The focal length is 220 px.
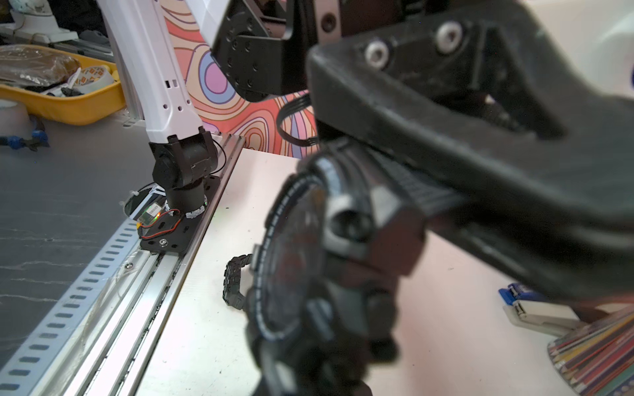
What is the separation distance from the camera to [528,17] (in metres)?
0.060

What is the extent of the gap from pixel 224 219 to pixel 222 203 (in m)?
0.043

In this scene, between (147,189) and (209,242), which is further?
(147,189)

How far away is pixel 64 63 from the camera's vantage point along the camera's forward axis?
570 mm

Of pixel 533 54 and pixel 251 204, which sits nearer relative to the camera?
pixel 533 54

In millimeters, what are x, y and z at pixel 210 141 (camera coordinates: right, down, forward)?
(-155, -86, 361)

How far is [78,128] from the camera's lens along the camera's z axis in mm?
520

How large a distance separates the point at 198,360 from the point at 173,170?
0.781 ft

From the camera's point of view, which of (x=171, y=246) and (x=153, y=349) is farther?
(x=171, y=246)

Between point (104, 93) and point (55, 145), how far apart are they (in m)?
0.158

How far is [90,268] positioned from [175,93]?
256mm

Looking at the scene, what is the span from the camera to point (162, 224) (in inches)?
14.79

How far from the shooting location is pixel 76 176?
417mm

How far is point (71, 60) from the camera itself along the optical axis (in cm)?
58.4

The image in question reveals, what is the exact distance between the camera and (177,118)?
12.26 inches

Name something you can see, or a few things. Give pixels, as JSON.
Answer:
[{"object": "round dial", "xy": [291, 257]}]

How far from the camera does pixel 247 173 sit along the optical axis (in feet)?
1.798

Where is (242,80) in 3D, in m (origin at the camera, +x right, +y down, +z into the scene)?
(-0.055, -0.094, 0.191)
